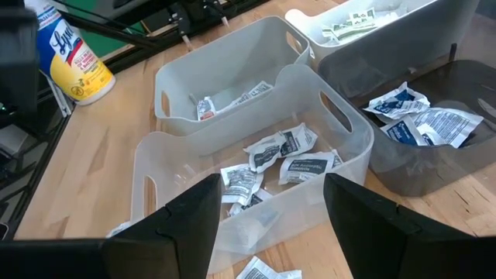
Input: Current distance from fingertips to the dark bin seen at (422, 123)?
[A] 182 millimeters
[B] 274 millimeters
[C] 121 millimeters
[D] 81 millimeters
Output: A
